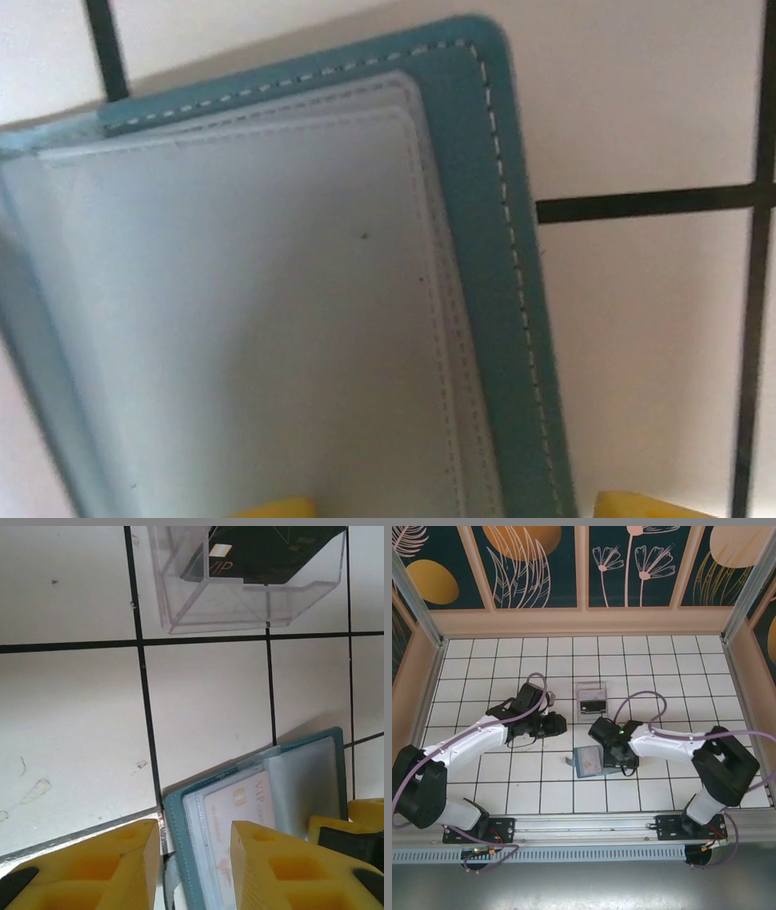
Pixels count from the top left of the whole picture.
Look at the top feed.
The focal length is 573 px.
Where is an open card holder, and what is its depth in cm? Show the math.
Pixel: (269, 324)
Opposite edges: (35, 410), (550, 332)
Size in the image = sqrt((550 - 35)^2 + (410 - 332)^2) = 521 px
Physical size: about 9.0 cm
Distance = focal length * physical size / size in the image = 573 * 9.0 / 521 = 9.9 cm
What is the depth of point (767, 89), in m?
0.09
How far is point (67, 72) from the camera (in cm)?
8.4
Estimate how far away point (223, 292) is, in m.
0.09
